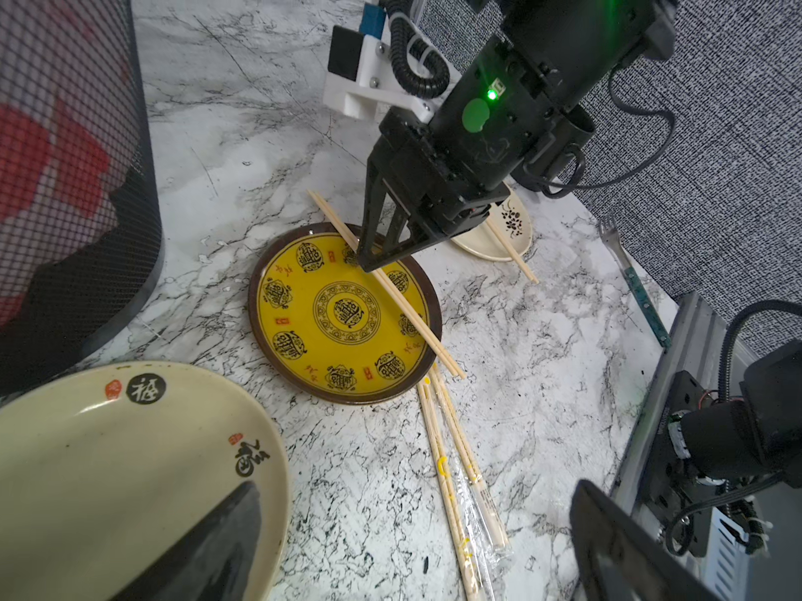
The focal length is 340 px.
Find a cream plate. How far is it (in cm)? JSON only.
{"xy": [74, 441], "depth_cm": 16.7}
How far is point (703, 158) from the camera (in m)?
0.482
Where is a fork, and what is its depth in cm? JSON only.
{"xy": [621, 256], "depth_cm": 49.1}
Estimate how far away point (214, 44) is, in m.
0.353
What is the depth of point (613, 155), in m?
0.547
